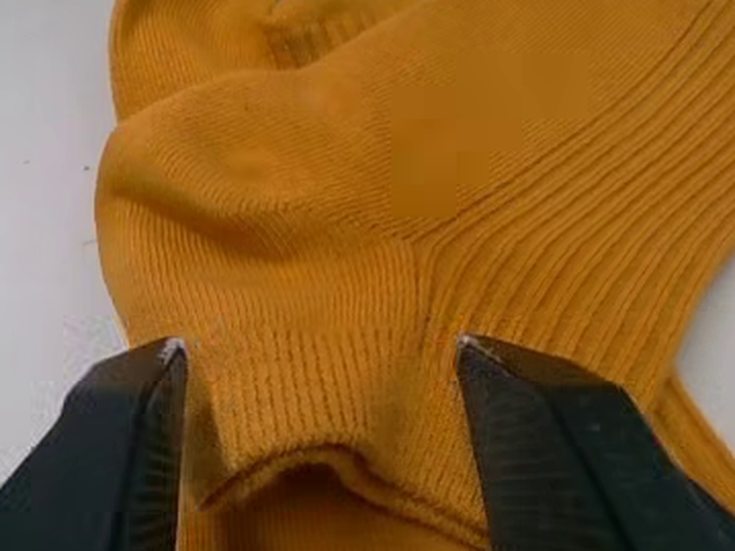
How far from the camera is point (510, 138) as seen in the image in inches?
5.71

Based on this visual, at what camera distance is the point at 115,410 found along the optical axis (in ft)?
0.23

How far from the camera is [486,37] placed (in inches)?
6.28

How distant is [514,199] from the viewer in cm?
13.7

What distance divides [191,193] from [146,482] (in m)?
0.06

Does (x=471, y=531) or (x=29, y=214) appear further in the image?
(x=29, y=214)

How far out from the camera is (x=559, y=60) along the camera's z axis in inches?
6.29

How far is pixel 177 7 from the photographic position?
161mm

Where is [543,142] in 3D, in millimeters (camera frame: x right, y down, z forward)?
(30, -23, 146)

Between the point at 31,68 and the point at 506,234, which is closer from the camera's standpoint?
the point at 506,234

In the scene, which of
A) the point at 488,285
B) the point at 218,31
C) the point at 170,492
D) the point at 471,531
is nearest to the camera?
the point at 170,492

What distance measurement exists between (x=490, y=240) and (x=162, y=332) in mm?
55

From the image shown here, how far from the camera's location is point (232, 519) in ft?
0.32

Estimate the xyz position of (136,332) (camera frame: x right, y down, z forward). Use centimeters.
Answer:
(-3.3, 0.8, 11.0)

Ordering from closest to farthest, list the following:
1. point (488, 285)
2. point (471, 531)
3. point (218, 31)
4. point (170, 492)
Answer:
1. point (170, 492)
2. point (471, 531)
3. point (488, 285)
4. point (218, 31)

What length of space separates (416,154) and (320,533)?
0.07 metres

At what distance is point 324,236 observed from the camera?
4.74 inches

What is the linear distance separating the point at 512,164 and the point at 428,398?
5.0 centimetres

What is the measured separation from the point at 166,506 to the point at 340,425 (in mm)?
24

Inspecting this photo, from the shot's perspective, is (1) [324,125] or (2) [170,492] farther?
(1) [324,125]

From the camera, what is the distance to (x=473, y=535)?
0.333 feet

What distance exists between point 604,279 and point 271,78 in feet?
0.21

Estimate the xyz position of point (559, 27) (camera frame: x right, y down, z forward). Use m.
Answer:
(0.038, -0.049, 0.165)
